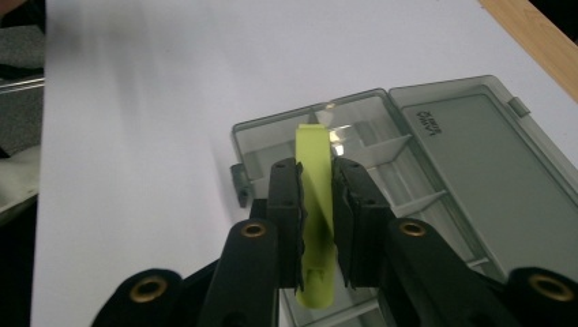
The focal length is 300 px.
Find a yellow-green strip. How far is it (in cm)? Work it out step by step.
Position in the image: (314, 169)
Opposite edges: (314, 124), (316, 308)
Size in the image = √((316 - 314)² + (308 - 124)²) = 184 px
True size ≈ 5.6 cm
Depth = focal length · true size / size in the image = 300 · 5.6 / 184 = 9.1 cm
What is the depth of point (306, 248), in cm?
8.7
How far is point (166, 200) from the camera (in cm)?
23.6
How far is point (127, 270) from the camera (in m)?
0.21
